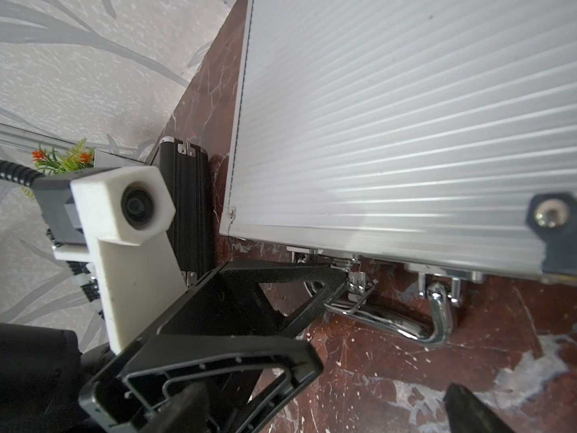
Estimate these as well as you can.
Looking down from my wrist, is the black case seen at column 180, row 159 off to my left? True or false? True
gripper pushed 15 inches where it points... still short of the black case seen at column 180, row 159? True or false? False
